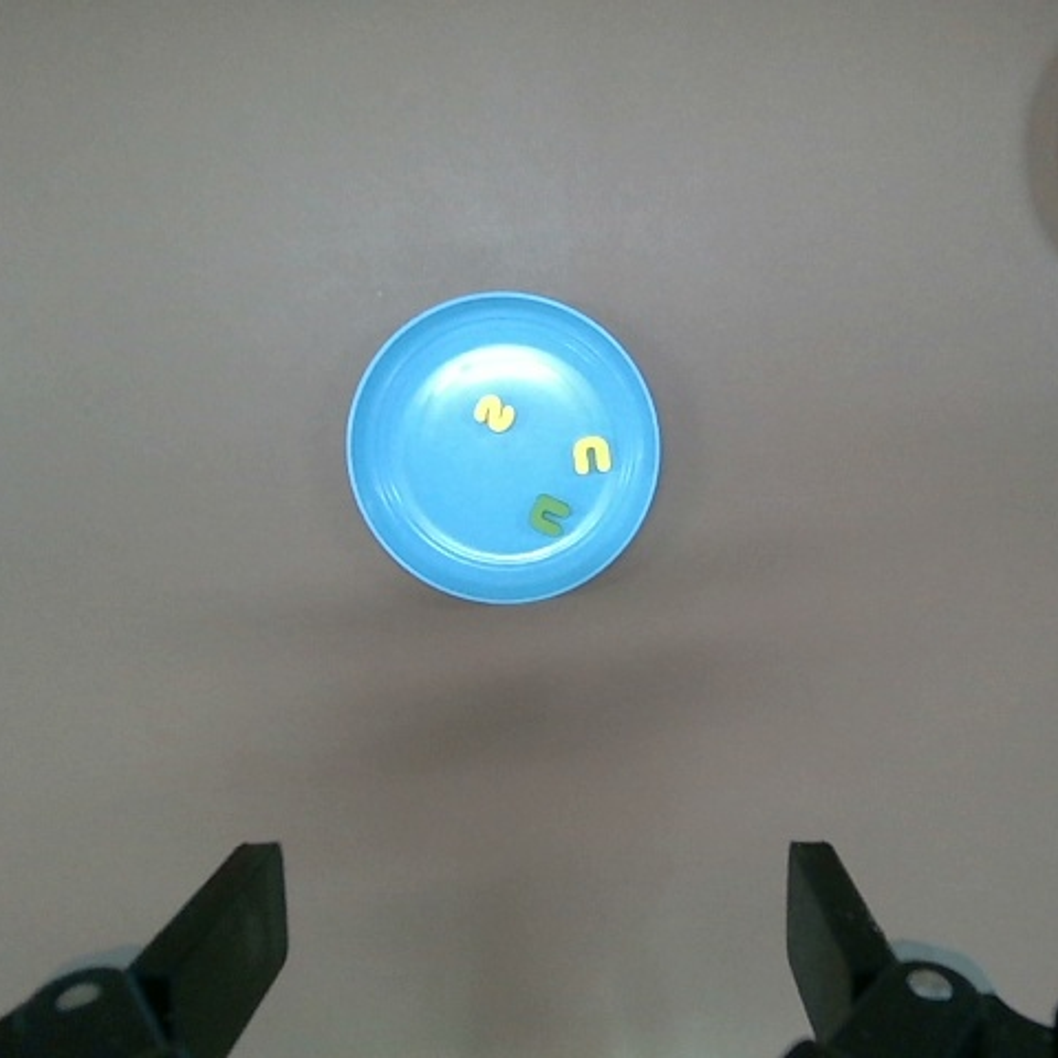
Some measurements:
<question>How wide must the gripper open to fit around the blue plate? Give it in centimeters.</question>
<answer>19.6 cm</answer>
